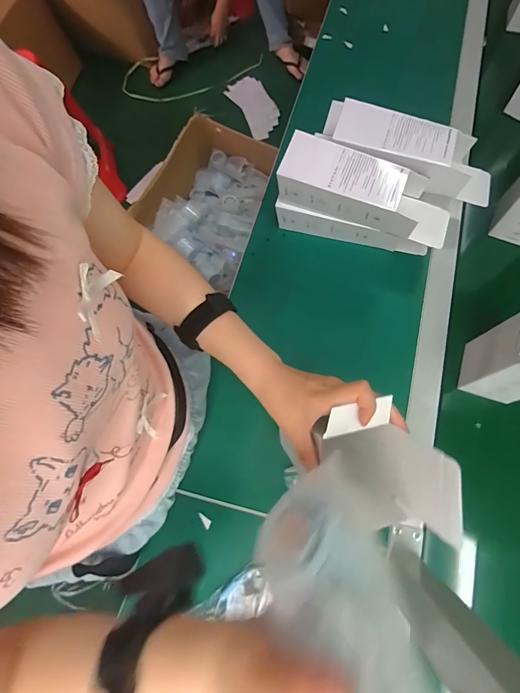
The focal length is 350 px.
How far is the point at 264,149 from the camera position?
1.163 m

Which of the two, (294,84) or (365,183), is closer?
(365,183)

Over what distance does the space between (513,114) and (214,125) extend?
0.944m

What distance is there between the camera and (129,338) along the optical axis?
0.249m

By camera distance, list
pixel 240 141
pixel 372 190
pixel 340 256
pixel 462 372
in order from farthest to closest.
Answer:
pixel 240 141 > pixel 340 256 > pixel 462 372 > pixel 372 190

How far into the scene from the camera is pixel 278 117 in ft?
5.021

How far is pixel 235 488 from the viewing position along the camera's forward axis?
0.500 metres

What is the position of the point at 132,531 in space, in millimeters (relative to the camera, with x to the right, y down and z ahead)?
(-128, 192, 414)

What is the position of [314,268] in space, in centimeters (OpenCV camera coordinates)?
(9.6, -13.4, 56.4)

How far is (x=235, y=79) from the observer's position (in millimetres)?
1600

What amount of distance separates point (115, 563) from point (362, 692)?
0.323 meters

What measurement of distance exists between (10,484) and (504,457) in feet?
2.466

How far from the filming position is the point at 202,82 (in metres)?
1.590

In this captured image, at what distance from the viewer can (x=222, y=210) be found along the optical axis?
4.081ft

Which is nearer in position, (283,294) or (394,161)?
(394,161)

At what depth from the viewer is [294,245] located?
1.865 feet

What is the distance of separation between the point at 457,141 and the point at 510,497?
63.1cm

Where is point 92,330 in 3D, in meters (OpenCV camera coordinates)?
(-0.093, -0.012, 0.217)

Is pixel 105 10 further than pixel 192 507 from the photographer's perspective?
Yes

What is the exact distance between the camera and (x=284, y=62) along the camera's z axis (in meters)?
1.580

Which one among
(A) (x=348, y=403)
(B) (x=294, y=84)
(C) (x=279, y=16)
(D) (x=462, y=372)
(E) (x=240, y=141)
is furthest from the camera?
(B) (x=294, y=84)

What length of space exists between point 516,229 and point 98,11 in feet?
6.482

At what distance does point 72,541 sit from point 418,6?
104.6 centimetres
